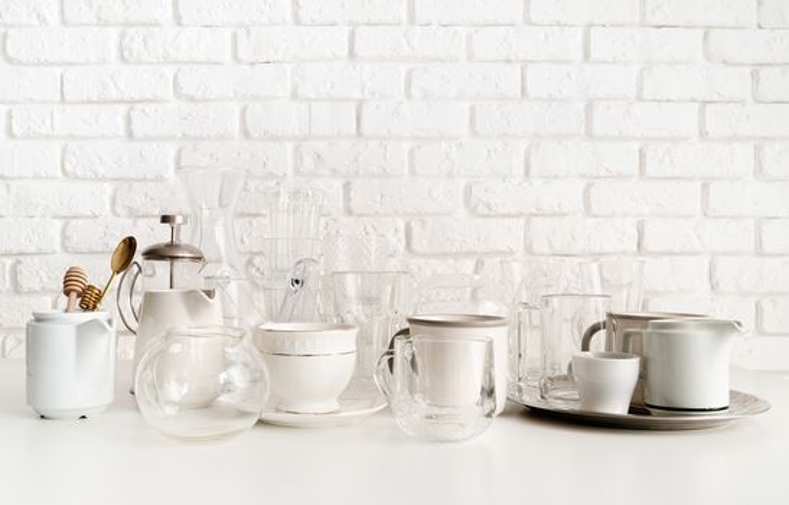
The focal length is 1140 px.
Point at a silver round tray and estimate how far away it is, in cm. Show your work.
Position in the image: (646, 417)
Endpoints: (514, 400), (765, 411)
Size in the image = √((765 − 514)² + (411 − 400)²) = 251 px
Physical size ≈ 27.6 cm
Depth = focal length × physical size ÷ size in the image = 1140 × 27.6 ÷ 251 = 125.4 cm
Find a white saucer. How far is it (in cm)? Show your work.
Position in the image: (326, 419)
Endpoints: (261, 420), (385, 407)
Size in the image = √((385 − 261)² + (420 − 407)²) = 125 px
Physical size ≈ 13.8 cm
Depth = focal length × physical size ÷ size in the image = 1140 × 13.8 ÷ 125 = 125.9 cm
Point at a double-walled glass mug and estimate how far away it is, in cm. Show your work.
Position in the image: (439, 385)
Endpoints: (378, 364), (495, 406)
Size in the image = √((495 − 378)² + (406 − 364)²) = 124 px
Physical size ≈ 13.4 cm
Depth = focal length × physical size ÷ size in the image = 1140 × 13.4 ÷ 124 = 123.2 cm
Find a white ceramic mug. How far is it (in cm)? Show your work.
Position in the image: (470, 331)
Endpoints: (411, 316), (507, 362)
Size in the image = √((507 − 411)² + (362 − 316)²) = 106 px
Physical size ≈ 11.9 cm
Depth = focal length × physical size ÷ size in the image = 1140 × 11.9 ÷ 106 = 128.0 cm
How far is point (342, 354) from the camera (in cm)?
126.5
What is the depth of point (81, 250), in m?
1.793
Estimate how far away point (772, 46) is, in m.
1.815
